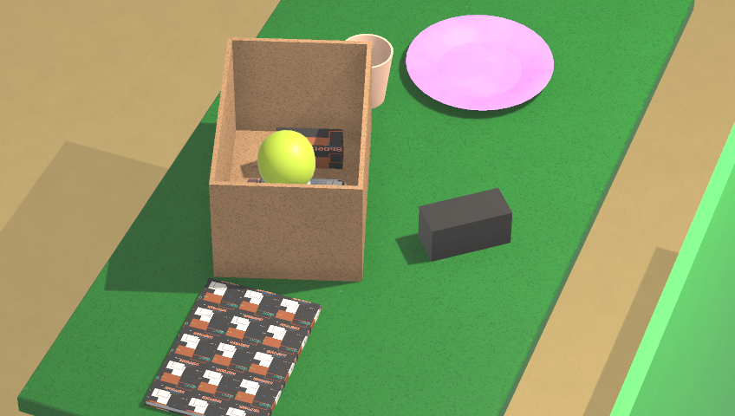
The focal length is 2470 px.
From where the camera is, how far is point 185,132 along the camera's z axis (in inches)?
189.74

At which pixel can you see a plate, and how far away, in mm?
(479, 62), 3641 mm

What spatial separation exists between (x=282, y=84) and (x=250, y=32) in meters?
1.589

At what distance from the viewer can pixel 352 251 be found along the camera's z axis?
327.8 centimetres

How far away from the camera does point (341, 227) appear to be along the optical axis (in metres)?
3.248

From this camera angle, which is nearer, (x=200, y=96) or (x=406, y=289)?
(x=406, y=289)

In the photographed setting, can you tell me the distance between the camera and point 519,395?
432.3 centimetres

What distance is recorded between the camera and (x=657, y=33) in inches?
145.64

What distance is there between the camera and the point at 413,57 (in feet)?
11.910

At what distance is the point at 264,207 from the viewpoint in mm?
3229

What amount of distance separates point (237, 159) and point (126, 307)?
1.050ft

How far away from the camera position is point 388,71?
353.9 centimetres

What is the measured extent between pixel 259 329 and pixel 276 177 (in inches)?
8.27

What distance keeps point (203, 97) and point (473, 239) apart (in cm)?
164.2

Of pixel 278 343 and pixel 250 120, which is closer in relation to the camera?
pixel 278 343

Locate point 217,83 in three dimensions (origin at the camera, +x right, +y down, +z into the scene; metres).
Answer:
(-0.299, -0.248, 4.925)

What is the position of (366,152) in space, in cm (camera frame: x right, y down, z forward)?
(-0.2, -7.5, 330.5)

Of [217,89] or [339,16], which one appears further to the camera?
[217,89]
